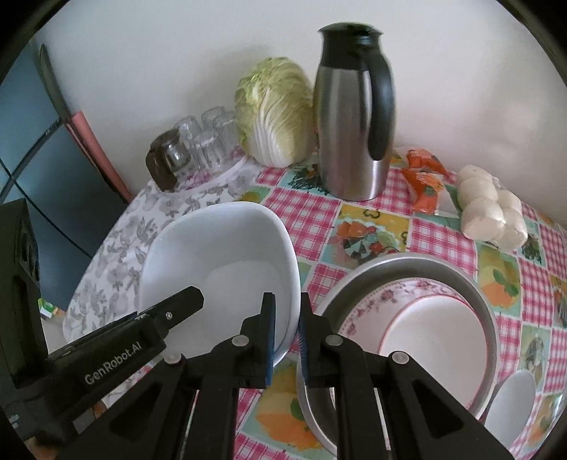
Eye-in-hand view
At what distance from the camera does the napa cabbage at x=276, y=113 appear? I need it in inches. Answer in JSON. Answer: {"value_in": 11.4}
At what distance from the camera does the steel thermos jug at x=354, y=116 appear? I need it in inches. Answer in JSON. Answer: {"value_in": 9.2}
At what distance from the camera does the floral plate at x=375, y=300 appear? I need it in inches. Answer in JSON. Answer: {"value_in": 7.9}
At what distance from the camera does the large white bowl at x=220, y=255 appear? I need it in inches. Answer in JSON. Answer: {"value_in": 6.6}
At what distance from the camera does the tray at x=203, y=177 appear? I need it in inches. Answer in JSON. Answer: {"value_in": 17.5}
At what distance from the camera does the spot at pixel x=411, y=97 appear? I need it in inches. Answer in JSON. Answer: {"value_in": 11.8}
